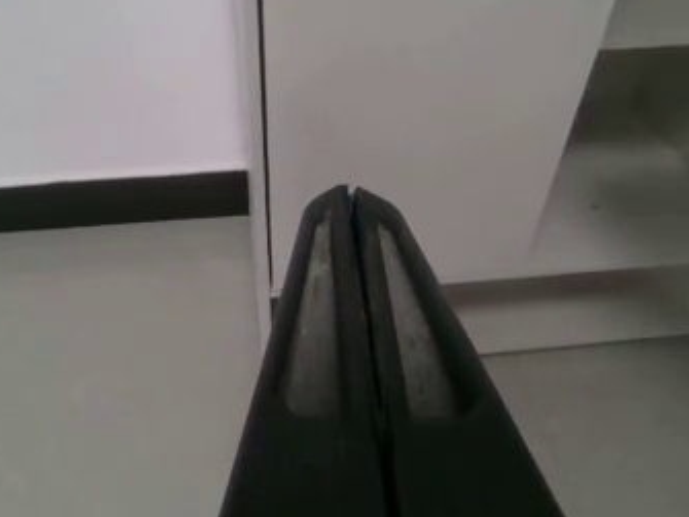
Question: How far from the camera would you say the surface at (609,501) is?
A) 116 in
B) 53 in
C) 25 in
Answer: C

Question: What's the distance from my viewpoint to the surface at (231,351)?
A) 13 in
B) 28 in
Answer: B

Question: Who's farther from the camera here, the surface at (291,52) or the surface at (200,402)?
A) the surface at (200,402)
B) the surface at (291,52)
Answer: A

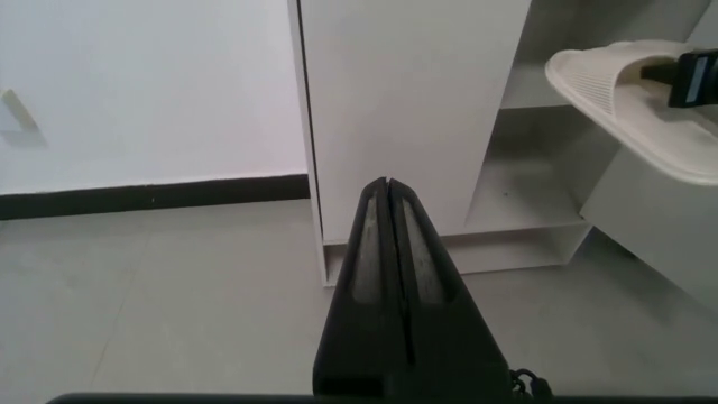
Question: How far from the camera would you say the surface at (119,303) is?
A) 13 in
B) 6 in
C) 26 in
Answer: C

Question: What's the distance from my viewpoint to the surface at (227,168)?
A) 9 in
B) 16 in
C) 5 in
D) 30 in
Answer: D

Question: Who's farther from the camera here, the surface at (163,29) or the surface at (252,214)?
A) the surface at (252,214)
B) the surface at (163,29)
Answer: A

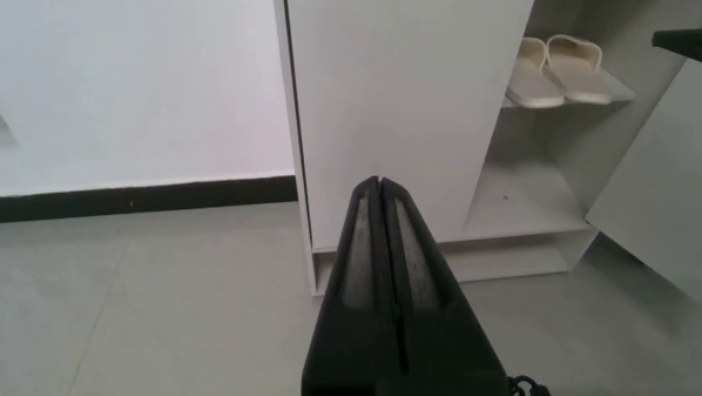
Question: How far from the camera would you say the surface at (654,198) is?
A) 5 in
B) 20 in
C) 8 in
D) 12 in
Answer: B

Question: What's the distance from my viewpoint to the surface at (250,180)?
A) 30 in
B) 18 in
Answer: A

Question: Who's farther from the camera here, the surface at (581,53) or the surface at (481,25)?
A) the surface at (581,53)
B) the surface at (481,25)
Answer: A

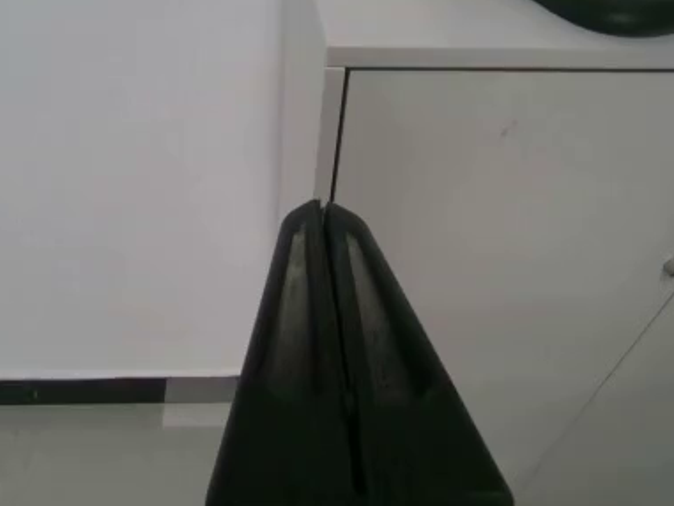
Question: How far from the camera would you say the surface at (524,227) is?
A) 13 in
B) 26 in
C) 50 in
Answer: A

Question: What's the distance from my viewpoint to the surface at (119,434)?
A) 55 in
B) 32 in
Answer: B

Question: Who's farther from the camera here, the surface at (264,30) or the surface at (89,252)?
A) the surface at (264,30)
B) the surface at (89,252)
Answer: B

